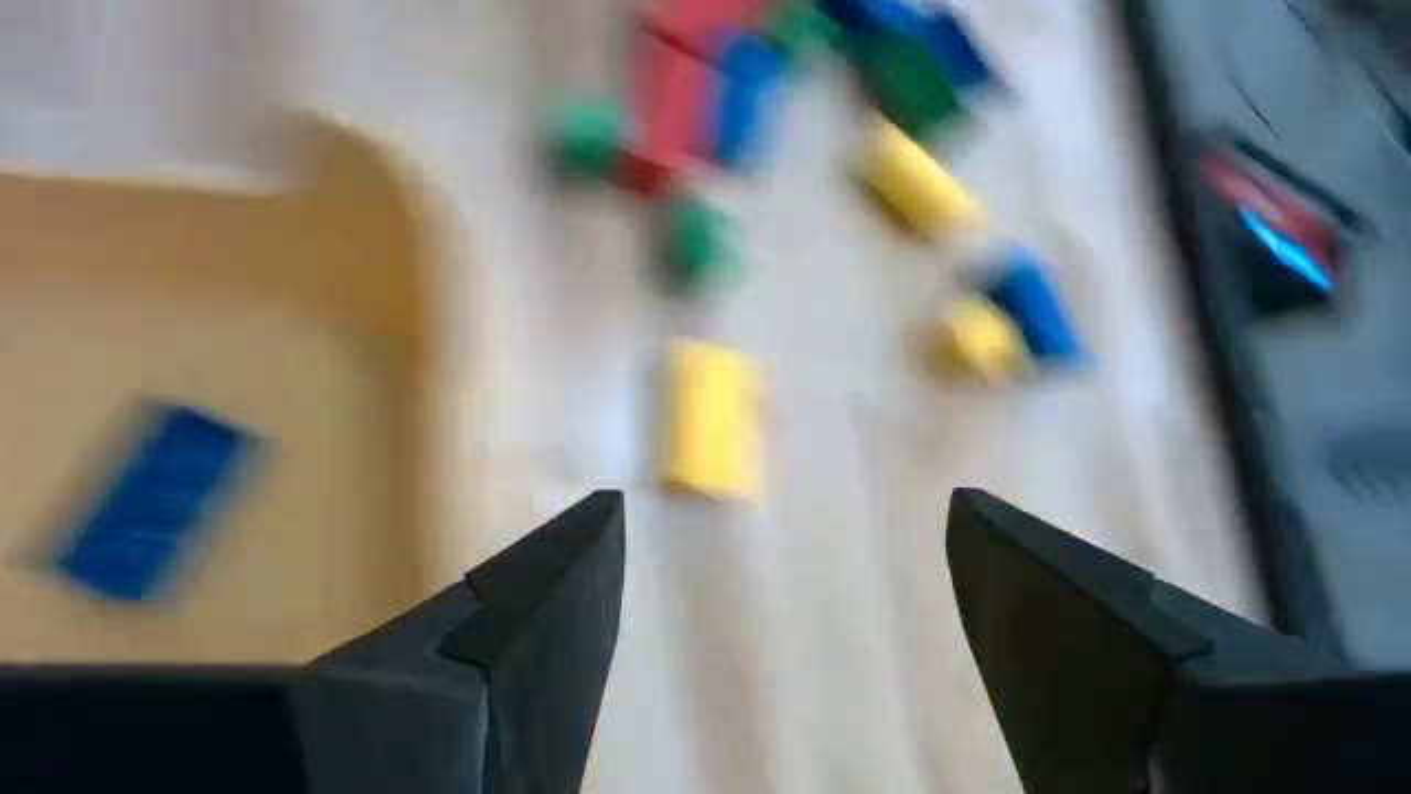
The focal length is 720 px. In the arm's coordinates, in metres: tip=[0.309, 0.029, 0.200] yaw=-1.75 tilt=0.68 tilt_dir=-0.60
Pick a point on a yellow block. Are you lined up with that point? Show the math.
Yellow block: at (713, 373)
Going straight down, the gripper lands at: (586, 561)
Gap right in the picture ≈ 0.044 m
Gap up in the picture ≈ 0.076 m
Picture right, in the arm's axes = (cos(yaw), sin(yaw)) = (cos(-1.75), sin(-1.75)) = (-0.178, -0.984)
Picture up, in the arm's axes = (-sin(yaw), cos(yaw)) = (0.984, -0.178)
Move = gap right * picture right + gap up * picture up = 0.044 * (-0.178, -0.984) + 0.076 * (0.984, -0.178) = (0.067, -0.057) m
Goal = tip + move = (0.309, 0.029) + (0.067, -0.057) = (0.376, -0.028) m
Distance to move = sqrt(0.067^2 + (-0.057)^2) = 0.088 m
Lined up (within 0.02 m)? 0.088 >= 0.02, so no
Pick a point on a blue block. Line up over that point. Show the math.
Blue block: at (135, 532)
Going straight down, the gripper lands at: (586, 561)
Gap right in the picture ≈ -0.155 m
Gap up in the picture ≈ 0.005 m
Picture right, in the arm's axes = (cos(yaw), sin(yaw)) = (cos(-1.75), sin(-1.75)) = (-0.178, -0.984)
Picture up, in the arm's axes = (-sin(yaw), cos(yaw)) = (0.984, -0.178)
Move = gap right * picture right + gap up * picture up = -0.155 * (-0.178, -0.984) + 0.005 * (0.984, -0.178) = (0.033, 0.152) m
Goal = tip + move = (0.309, 0.029) + (0.033, 0.152) = (0.342, 0.181) m
Distance to move = sqrt(0.033^2 + 0.152^2) = 0.156 m
Lined up to begin with (within 0.02 m)? 0.156 >= 0.02, so no
